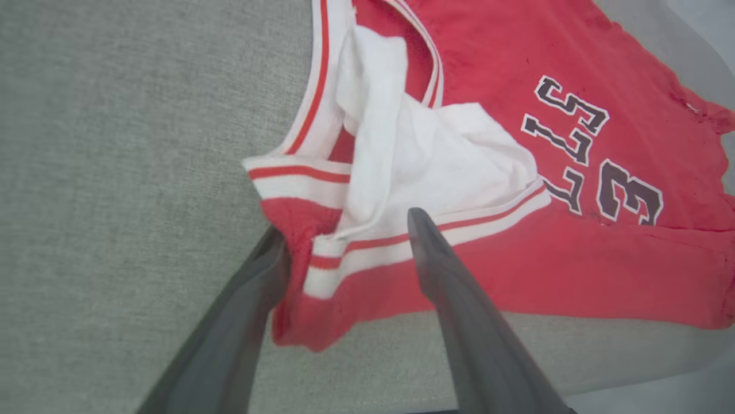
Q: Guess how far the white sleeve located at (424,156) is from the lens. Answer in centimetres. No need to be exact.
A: Approx. 13 cm
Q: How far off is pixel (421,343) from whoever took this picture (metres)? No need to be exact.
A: Approx. 0.15 m
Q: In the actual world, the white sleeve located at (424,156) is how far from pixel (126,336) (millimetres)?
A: Approx. 142 mm
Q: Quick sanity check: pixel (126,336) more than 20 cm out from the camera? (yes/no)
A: No
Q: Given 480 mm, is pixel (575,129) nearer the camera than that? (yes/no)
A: Yes
